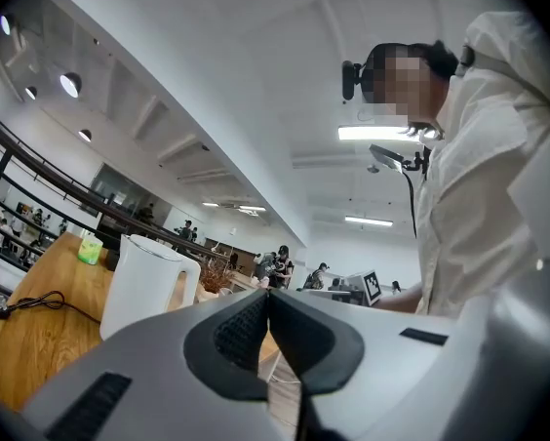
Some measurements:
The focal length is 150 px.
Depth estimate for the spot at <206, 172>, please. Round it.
~4.9m.

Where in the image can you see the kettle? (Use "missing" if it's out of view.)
<146, 295>

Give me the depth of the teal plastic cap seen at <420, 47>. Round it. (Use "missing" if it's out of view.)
missing

